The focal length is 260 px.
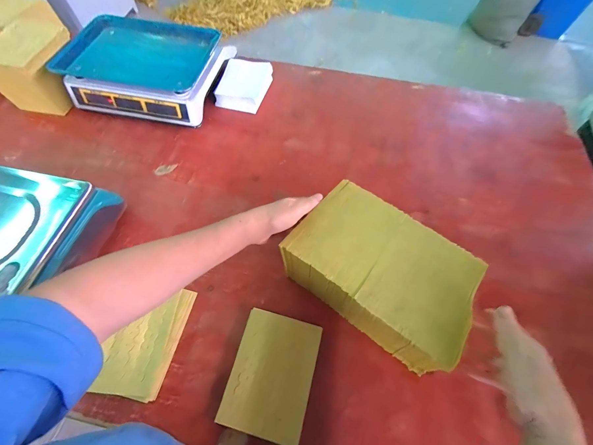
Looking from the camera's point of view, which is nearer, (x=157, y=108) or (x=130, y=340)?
(x=130, y=340)

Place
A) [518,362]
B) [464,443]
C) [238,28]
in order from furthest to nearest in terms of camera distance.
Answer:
[238,28]
[464,443]
[518,362]

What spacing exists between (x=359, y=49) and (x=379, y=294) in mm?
2600

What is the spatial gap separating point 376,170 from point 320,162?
131 millimetres

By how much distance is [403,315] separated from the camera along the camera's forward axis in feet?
1.092

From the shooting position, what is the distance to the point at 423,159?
0.596 m

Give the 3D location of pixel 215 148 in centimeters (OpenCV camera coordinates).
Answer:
(-19.4, -17.6, 62.4)

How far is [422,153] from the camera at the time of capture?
60.4cm

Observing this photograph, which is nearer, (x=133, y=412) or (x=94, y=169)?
(x=133, y=412)

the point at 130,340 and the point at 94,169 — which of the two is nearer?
the point at 130,340

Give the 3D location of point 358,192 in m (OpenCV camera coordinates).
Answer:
(0.100, -0.049, 0.424)

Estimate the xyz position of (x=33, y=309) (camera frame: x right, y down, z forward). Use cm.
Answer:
(-22.7, 7.5, 22.5)

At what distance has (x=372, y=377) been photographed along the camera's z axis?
1.323ft

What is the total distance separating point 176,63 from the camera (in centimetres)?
61.6

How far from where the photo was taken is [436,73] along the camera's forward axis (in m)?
2.193

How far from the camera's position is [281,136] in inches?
25.14

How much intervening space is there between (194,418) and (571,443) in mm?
429

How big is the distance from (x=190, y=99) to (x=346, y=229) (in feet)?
1.526

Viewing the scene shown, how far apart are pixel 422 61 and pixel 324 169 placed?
232.0 cm

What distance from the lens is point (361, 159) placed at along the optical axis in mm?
618

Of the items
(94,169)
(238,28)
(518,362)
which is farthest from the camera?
(238,28)

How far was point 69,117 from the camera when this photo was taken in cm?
64.6

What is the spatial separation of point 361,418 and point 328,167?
18.72 inches
